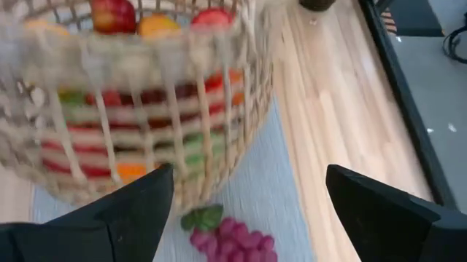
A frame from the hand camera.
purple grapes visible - Y
